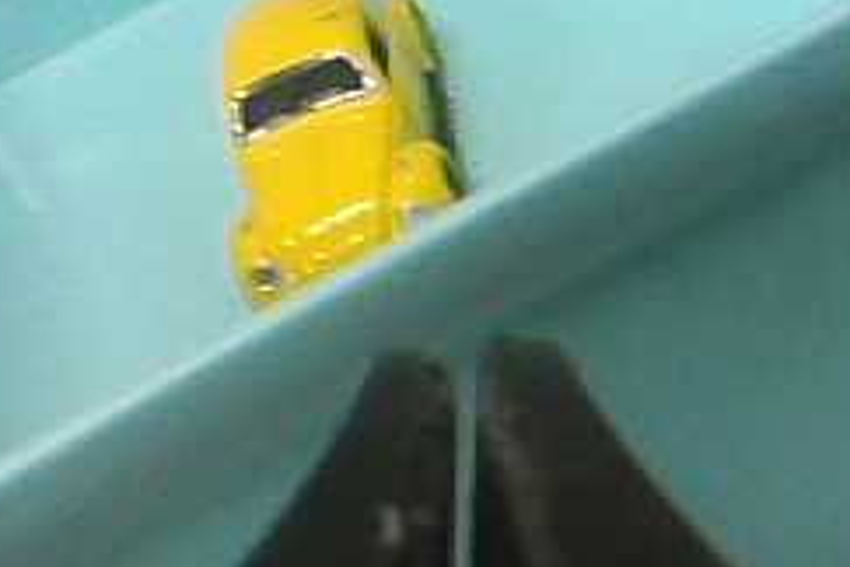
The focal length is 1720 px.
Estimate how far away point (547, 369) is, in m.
0.108
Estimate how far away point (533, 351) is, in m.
0.112
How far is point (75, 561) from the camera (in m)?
0.183
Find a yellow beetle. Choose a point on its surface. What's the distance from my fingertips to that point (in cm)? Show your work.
Where the fingertips would meet: pixel (443, 553), depth ≈ 11.6 cm
Yellow beetle: pixel (334, 106), depth ≈ 34.0 cm
Forward = object depth - fingertip depth = 34.0 - 11.6 = 22.4 cm
Right of the fingertips ≈ -2.2 cm
Down from the fingertips ≈ -2.4 cm
Total distance = sqrt(forward^2 + right^2 + down^2) = sqrt(22.4^2 + (-2.2)^2 + (-2.4)^2) = 22.6 cm
